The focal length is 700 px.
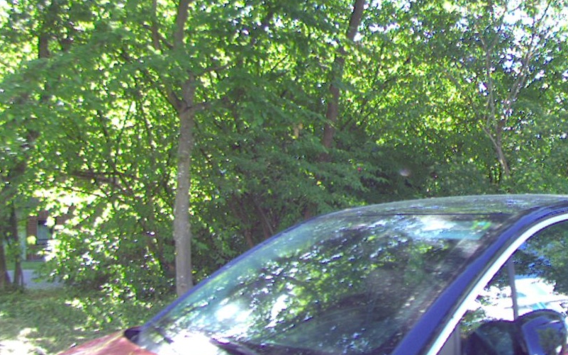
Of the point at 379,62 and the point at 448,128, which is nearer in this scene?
the point at 379,62

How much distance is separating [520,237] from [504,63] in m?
10.1

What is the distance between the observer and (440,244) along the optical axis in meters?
2.34

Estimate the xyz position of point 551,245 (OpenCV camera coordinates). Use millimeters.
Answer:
(928, 225, 2382)

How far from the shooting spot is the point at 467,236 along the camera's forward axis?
7.38 feet

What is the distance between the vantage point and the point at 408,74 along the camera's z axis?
12.6 m

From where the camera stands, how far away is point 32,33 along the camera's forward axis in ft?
30.6

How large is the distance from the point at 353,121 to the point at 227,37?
19.9 ft

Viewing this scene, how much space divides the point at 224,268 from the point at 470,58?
27.5 ft

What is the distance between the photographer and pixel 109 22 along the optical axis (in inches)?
183

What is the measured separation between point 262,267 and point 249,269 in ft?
0.23

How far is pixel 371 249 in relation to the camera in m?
2.47

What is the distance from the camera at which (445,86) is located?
41.8 ft

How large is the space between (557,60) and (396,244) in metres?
9.14

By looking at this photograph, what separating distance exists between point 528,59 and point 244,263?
373 inches

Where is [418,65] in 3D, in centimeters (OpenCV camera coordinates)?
(213, -169, 1104)

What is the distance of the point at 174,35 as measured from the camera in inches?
236

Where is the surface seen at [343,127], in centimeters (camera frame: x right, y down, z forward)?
(95, -75, 1091)

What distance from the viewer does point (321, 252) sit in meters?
2.61

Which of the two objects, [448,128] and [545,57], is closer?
[545,57]
